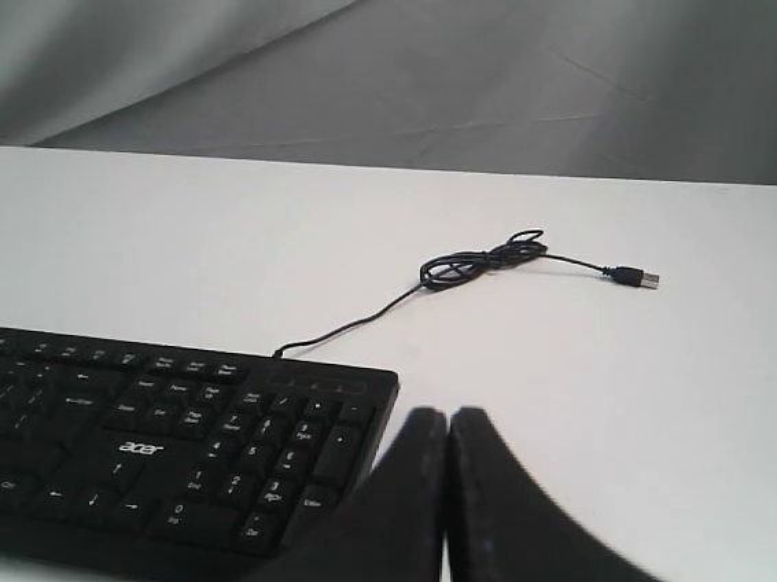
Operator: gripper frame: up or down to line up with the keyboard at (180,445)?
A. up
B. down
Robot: B
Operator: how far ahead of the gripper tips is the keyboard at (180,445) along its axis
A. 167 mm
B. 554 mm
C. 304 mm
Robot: A
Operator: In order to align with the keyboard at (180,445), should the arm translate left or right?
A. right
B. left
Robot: B
